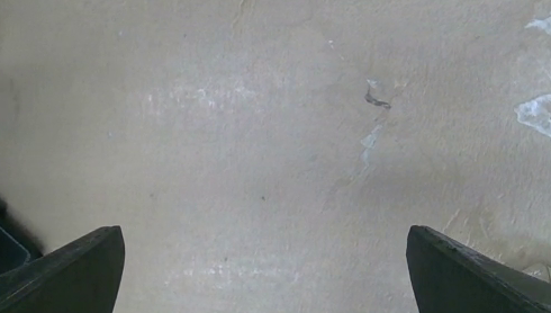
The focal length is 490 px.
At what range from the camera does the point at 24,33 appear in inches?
11.69

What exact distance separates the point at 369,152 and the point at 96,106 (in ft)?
0.528

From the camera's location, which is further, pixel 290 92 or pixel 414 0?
pixel 290 92

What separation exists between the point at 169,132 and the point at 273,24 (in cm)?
8.3

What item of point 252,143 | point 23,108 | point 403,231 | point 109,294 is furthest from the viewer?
point 23,108

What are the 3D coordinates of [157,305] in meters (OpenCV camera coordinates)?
(-0.070, 0.088, 0.288)

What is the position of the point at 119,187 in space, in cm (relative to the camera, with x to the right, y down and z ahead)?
(-9.2, 1.8, 28.7)

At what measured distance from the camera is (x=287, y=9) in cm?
24.1

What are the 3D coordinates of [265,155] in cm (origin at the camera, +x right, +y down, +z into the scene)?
(-0.5, 0.0, 25.4)

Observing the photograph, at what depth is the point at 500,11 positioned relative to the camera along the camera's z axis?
21.0 centimetres

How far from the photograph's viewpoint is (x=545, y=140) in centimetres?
21.1

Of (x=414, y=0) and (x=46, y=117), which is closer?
(x=414, y=0)

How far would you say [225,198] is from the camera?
265mm

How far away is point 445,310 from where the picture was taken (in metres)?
0.115

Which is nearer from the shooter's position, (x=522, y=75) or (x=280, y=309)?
(x=522, y=75)

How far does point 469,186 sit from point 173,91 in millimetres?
159

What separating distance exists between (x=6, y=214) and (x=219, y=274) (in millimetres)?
157

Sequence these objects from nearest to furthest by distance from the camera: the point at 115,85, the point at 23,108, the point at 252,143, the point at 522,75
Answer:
the point at 522,75 < the point at 252,143 < the point at 115,85 < the point at 23,108

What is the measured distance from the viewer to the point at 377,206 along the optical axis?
0.238 meters

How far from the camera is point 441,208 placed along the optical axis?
9.00 inches

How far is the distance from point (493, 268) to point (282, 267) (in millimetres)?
163

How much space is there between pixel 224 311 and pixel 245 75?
0.131m

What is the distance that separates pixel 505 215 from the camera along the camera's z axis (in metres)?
0.220
